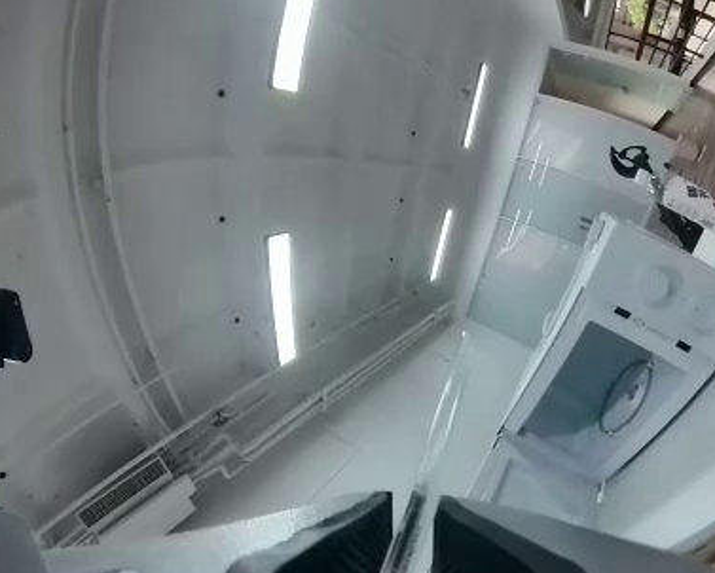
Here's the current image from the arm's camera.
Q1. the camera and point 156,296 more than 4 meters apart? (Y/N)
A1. N

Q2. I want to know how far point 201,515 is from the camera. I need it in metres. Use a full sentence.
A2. Along the camera's viewing axis, point 201,515 is 2.24 meters out.

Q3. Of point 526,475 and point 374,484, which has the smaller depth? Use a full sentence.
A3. Of point 526,475 and point 374,484, the lower depth value goes to point 526,475.

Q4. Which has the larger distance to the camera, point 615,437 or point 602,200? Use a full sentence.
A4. Between point 602,200 and point 615,437, the one that lies farther from the camera is point 602,200.

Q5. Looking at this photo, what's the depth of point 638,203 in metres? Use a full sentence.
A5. The camera sees point 638,203 at a depth of 3.13 meters.

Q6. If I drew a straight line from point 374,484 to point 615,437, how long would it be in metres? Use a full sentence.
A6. A straight line from point 374,484 to point 615,437 would be 2.96 meters long.

